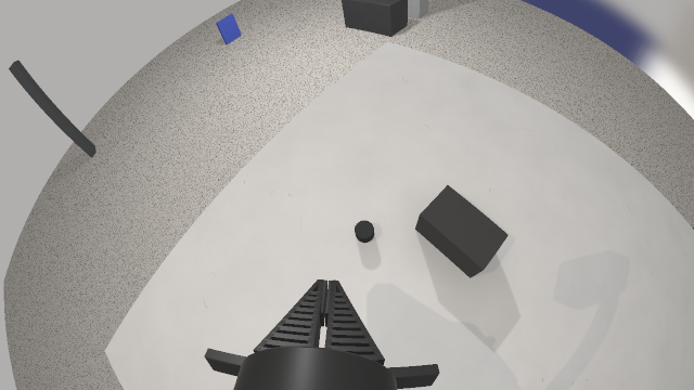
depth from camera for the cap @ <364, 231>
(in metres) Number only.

0.21

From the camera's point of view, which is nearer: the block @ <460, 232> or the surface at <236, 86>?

block @ <460, 232>

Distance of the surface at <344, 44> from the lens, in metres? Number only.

1.88

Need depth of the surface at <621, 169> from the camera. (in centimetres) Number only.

21

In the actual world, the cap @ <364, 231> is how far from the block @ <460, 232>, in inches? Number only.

3

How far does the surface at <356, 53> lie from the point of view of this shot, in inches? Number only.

70

